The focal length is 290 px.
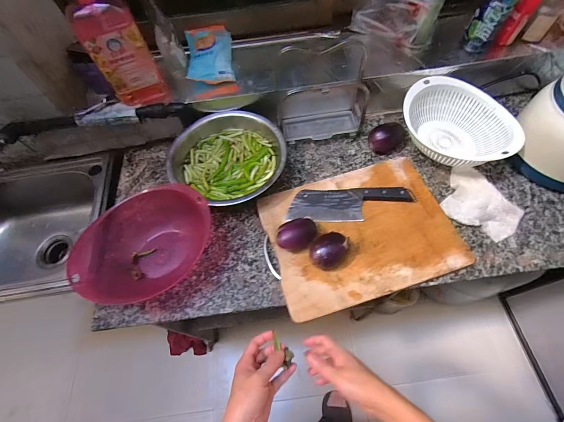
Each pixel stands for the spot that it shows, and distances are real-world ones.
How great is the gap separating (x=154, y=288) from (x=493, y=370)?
1322 millimetres

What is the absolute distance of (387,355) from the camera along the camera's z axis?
4.037 feet

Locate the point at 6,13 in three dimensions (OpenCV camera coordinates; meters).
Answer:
(-0.497, -0.357, 0.519)

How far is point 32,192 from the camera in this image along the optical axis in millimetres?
947

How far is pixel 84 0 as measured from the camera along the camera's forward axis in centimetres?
51.9

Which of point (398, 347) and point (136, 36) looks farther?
point (398, 347)

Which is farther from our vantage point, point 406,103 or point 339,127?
point 339,127

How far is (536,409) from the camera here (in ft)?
3.47

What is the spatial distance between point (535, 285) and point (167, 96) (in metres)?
1.32

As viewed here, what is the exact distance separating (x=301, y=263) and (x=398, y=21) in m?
0.63

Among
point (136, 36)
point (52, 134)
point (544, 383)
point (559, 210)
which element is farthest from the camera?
point (544, 383)

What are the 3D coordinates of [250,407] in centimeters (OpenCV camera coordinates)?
(-3.8, 23.8, 34.7)

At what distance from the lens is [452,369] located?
1.18 meters

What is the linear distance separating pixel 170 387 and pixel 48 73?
144.2 centimetres

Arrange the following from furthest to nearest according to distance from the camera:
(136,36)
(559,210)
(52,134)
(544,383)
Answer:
(544,383) > (52,134) > (559,210) > (136,36)

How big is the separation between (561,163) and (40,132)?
4.073 ft

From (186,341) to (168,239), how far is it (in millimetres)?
726

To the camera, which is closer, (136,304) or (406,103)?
(136,304)

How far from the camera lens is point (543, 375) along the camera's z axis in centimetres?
108.7

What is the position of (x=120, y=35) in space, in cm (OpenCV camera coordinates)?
(-31.7, -34.6, 56.5)

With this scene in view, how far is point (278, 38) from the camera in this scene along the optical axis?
77.8cm

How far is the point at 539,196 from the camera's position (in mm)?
666

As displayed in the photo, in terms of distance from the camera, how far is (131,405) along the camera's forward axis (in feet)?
4.39
